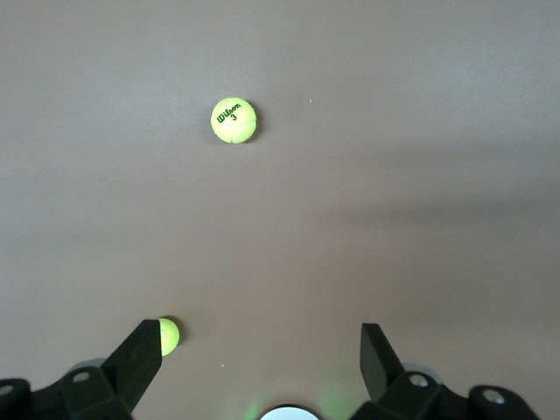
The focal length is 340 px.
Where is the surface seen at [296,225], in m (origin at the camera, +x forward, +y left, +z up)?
(0.594, -0.023, -0.020)

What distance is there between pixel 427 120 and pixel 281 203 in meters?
0.272

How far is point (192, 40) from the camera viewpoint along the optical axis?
20.79 inches

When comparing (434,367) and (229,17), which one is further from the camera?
(434,367)

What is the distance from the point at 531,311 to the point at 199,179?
0.642 metres

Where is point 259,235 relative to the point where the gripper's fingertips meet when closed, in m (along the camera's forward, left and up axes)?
(0.438, 0.031, 0.023)

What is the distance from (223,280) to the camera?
2.060 ft

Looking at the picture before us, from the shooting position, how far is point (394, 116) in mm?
541

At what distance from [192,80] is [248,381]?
0.576 m

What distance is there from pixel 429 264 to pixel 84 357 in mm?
702

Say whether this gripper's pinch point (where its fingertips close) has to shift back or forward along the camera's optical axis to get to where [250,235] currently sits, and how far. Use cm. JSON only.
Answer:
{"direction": "forward", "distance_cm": 43.9}

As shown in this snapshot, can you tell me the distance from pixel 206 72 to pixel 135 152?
18.3cm

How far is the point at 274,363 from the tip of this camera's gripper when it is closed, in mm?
555

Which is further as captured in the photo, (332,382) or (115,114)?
(332,382)

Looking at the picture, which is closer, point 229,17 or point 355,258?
point 229,17

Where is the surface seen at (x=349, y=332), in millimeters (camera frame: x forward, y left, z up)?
(641, -127, -224)

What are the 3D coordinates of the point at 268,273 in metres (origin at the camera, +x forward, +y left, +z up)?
(0.620, 0.027, -0.109)

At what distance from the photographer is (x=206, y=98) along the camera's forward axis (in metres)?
0.549

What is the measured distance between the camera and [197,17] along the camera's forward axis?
20.45 inches

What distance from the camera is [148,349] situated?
0.138 metres

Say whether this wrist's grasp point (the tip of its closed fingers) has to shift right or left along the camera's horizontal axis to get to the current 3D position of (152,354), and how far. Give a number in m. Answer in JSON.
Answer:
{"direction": "left", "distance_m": 0.045}

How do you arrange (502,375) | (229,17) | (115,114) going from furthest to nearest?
1. (502,375)
2. (115,114)
3. (229,17)

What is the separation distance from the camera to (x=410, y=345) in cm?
64.2

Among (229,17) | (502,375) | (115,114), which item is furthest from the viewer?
(502,375)

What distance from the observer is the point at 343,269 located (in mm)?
611

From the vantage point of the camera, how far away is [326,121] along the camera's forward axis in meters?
0.548

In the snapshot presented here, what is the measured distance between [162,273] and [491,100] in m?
0.632
